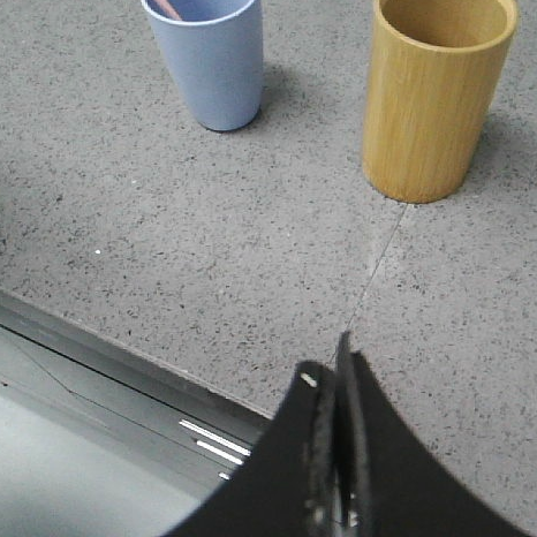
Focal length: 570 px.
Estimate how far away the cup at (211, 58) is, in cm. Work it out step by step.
Real span ≈ 6.9 cm
Endpoints: (164, 58), (263, 58)
Span in pixels = 263 - 164 = 99 px
Depth = focal length · real span / span in pixels = 570 · 6.9 / 99 = 39.7 cm
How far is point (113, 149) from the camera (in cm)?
44.1
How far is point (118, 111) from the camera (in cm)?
46.5
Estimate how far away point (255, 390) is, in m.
0.333
